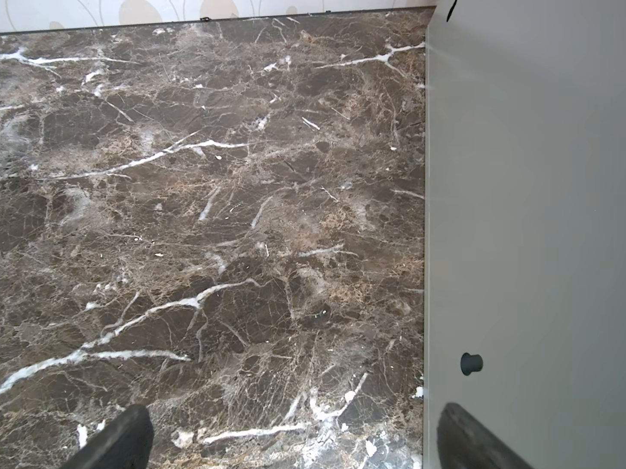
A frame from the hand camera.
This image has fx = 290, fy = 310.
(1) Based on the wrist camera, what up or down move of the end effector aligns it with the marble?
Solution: 0.4 in up relative to the gripper axis.
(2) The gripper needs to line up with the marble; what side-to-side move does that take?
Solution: Estimate: 5.5 in left.
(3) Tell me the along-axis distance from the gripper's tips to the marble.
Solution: 9.4 in forward.
